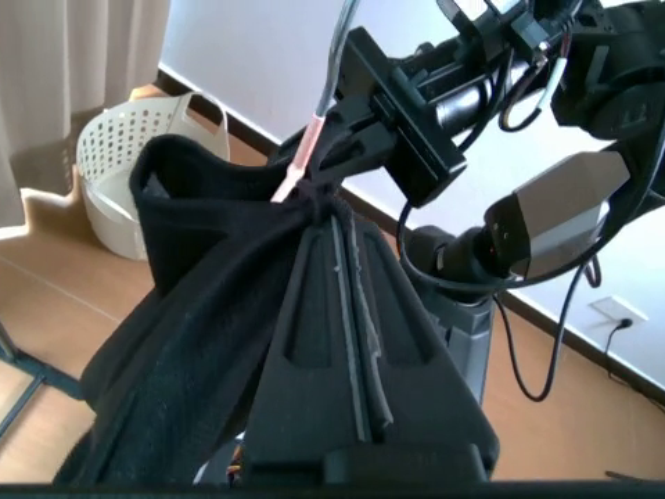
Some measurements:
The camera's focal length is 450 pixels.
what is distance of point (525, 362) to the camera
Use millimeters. 1863
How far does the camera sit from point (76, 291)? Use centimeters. 123.0
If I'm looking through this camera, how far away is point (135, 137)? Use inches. 51.2
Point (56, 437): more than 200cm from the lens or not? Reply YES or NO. NO
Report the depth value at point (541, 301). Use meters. 1.920
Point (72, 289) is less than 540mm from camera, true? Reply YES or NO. NO
